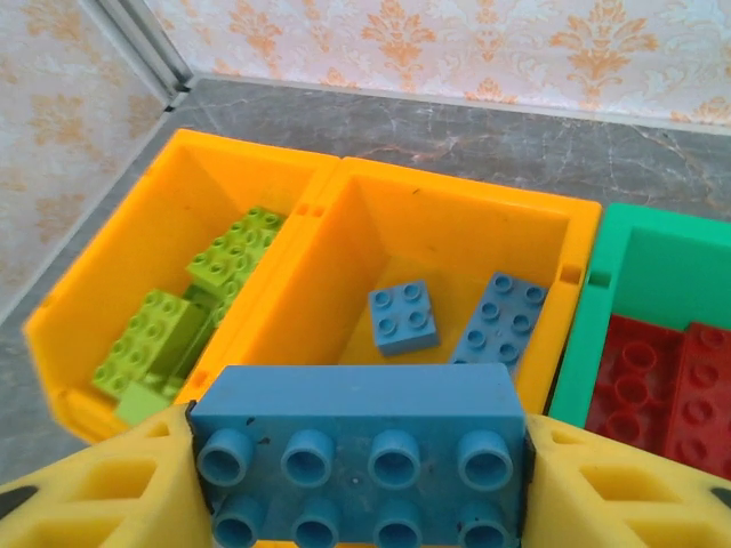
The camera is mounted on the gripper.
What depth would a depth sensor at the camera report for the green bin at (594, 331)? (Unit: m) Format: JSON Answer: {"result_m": 0.148}
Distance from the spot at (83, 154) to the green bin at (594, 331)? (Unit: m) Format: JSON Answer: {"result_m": 0.496}
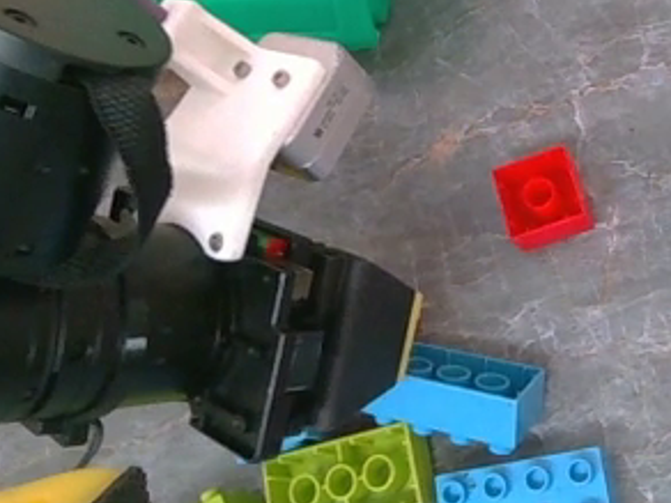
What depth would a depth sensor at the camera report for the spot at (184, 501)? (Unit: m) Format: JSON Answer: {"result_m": 0.413}
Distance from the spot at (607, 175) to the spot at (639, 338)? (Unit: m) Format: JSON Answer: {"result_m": 0.069}
